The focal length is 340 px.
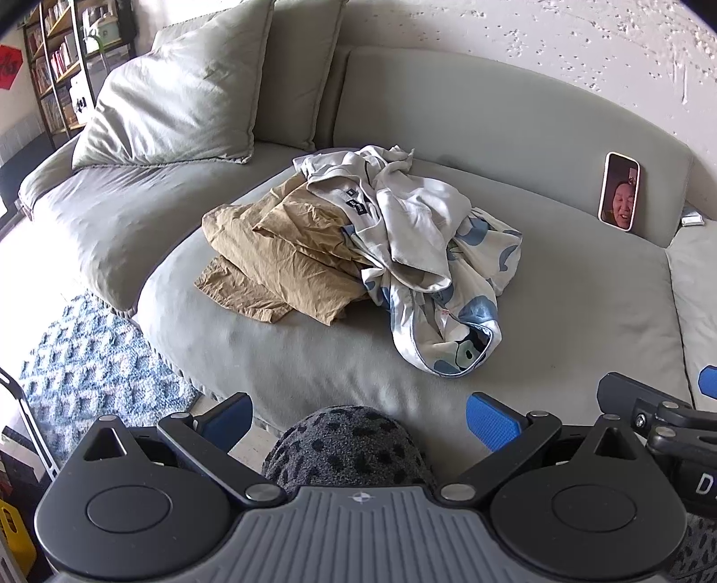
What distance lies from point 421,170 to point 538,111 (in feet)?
1.053

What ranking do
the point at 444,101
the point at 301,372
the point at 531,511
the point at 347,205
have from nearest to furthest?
the point at 531,511
the point at 301,372
the point at 347,205
the point at 444,101

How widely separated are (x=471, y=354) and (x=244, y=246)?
0.980 feet

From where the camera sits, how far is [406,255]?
34.2 centimetres

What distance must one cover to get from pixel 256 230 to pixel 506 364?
0.306 meters

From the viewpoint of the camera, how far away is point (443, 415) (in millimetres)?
309

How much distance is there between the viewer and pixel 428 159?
75.7 cm

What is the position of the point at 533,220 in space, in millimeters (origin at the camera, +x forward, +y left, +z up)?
(545, -307, 172)

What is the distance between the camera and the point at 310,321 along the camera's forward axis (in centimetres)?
38.0

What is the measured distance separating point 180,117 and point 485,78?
2.607 ft

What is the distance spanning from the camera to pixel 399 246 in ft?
1.139

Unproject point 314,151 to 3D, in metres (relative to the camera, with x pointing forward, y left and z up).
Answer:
(0.842, 0.142, 0.451)

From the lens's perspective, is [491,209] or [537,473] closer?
[537,473]

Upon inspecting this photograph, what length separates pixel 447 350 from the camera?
33.0 centimetres

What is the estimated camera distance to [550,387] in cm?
31.2

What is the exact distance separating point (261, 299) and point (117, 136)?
38.60 inches

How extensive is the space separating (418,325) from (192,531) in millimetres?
314

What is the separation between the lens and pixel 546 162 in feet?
2.054

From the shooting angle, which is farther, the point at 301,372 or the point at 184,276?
the point at 184,276

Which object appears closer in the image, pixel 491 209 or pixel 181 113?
pixel 491 209

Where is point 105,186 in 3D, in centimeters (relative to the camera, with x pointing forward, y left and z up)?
(71.7, 77.5, 38.3)

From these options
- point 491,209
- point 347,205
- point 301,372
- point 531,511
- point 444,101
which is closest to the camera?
point 531,511

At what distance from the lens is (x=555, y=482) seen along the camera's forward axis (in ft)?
0.191
